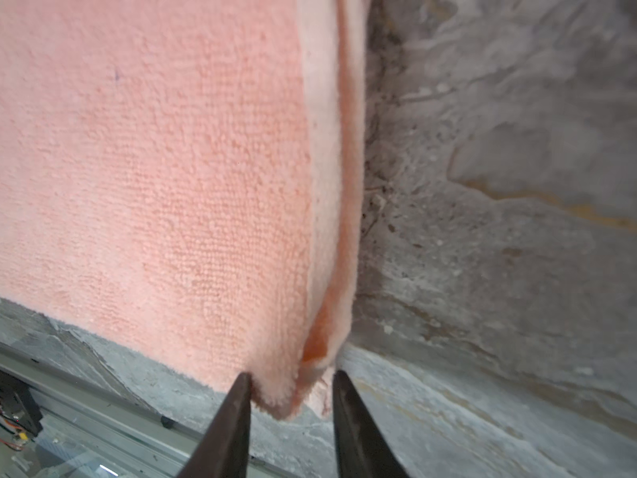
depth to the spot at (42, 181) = 96 millimetres
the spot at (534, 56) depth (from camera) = 66 millimetres
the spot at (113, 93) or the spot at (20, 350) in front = The spot at (113, 93)
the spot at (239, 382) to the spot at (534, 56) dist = 112 millimetres
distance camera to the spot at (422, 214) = 85 millimetres
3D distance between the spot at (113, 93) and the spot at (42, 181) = 56 millimetres
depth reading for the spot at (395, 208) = 86 millimetres
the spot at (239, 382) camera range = 84 millimetres
